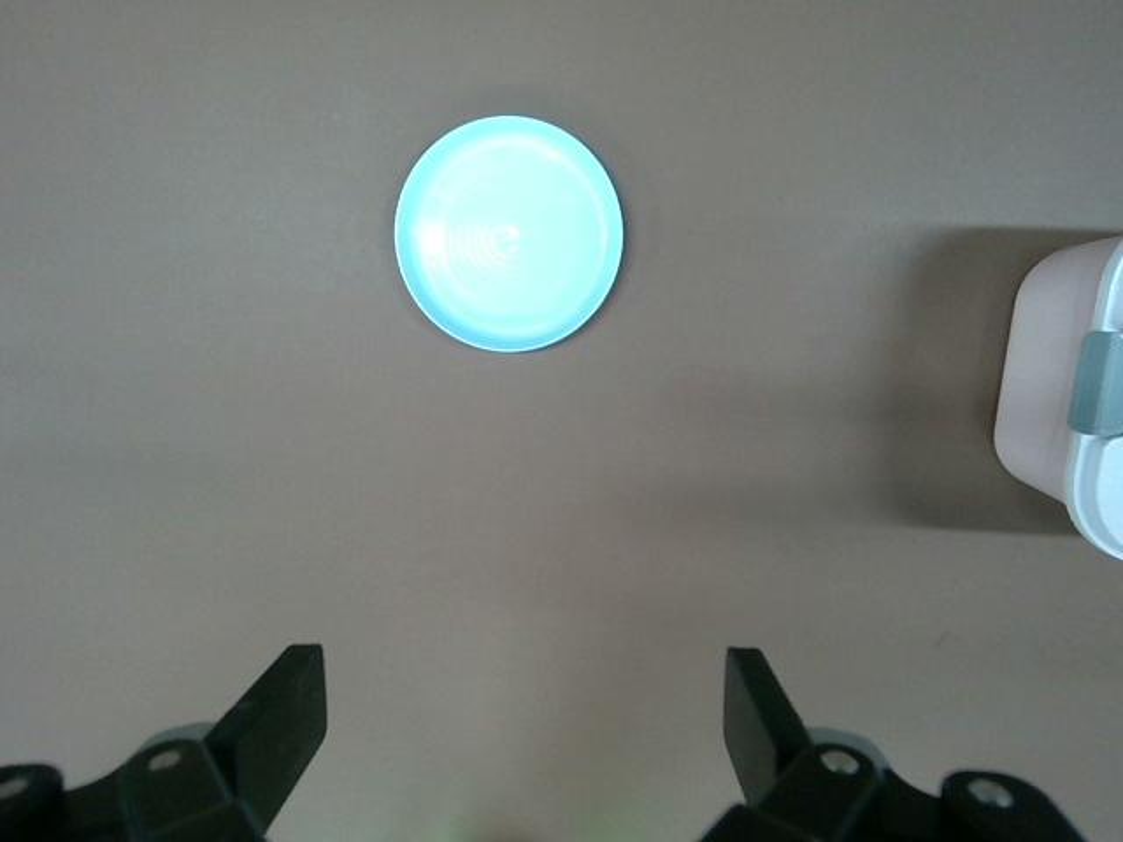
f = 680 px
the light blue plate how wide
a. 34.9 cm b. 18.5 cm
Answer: b
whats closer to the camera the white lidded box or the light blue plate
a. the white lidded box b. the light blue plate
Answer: a
